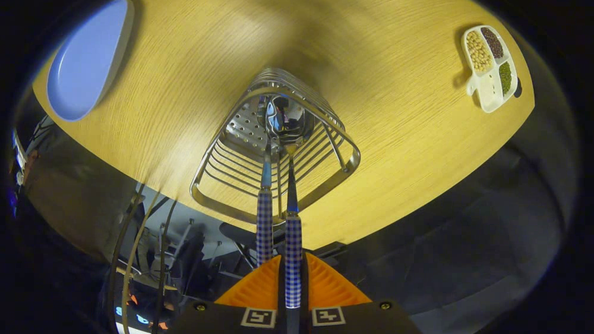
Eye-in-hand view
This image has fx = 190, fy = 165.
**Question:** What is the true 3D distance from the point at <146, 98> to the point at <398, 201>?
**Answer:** 17.0 inches

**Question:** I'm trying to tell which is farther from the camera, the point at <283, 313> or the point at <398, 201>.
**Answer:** the point at <398, 201>

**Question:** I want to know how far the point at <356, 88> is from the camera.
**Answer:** 6.9 inches

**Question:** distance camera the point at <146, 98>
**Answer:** 5.9 inches

